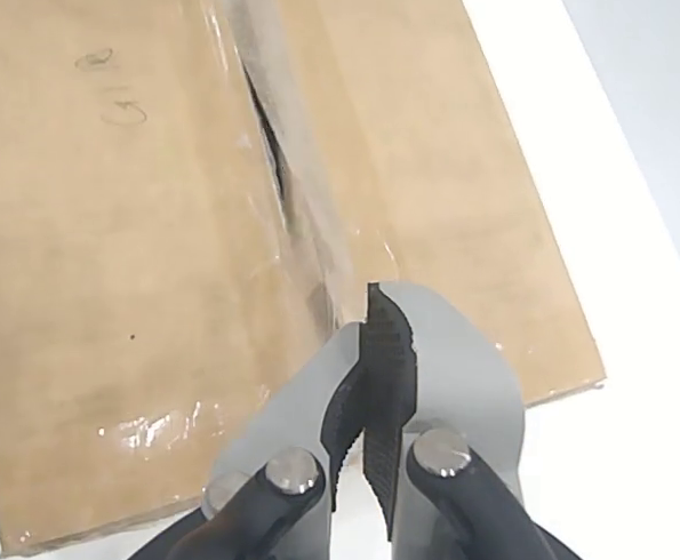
Seen from the camera, the dark slit at (269, 138) lies at a depth of 235 millimeters.
From the look of it, pixel (495, 393) is 98 millimeters from the camera.
When pixel (268, 222) and pixel (661, 392) are compared by distance to the camera, the closer is pixel (268, 222).
